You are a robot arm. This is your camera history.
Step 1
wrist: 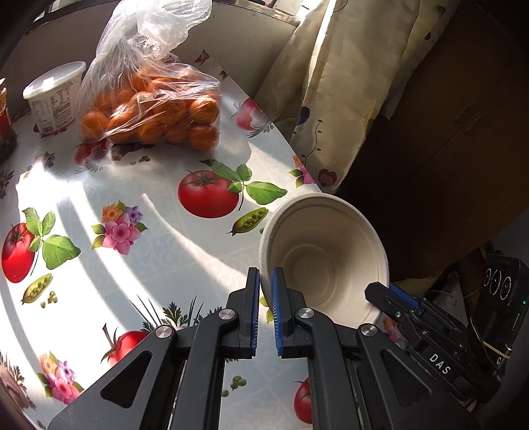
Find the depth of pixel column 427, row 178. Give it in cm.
58.0
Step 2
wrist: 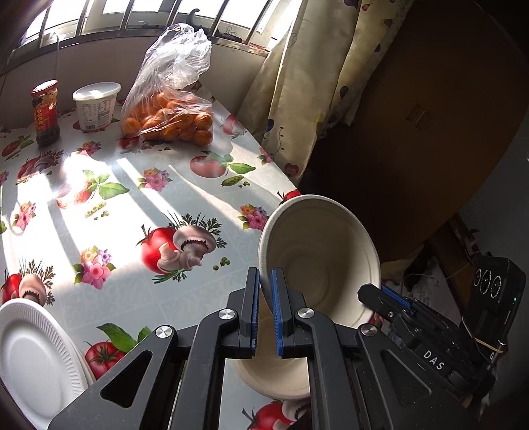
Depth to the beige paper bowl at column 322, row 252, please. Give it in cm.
19.9
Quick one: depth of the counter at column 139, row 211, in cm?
24.6
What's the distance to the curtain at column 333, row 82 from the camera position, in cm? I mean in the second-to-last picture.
30.1
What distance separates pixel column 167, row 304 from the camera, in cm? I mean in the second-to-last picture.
14.7
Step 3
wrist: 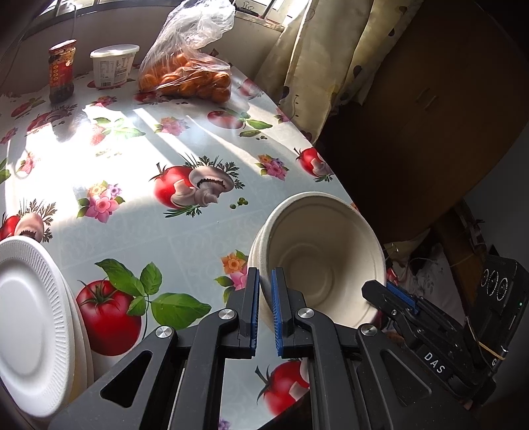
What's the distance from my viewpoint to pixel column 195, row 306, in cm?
16.4
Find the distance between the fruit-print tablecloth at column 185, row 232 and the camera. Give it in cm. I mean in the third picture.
19.9
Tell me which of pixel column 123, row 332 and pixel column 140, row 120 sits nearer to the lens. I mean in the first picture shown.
pixel column 123, row 332
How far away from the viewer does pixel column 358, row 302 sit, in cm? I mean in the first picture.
16.8
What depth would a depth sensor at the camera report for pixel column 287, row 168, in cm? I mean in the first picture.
26.8
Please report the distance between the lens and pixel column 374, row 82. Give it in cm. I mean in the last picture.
69.2
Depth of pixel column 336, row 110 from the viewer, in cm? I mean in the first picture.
33.7
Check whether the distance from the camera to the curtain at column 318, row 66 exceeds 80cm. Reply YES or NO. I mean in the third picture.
NO.
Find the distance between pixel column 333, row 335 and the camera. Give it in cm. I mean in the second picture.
6.5
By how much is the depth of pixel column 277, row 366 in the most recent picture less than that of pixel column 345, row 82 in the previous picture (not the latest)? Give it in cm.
50.3
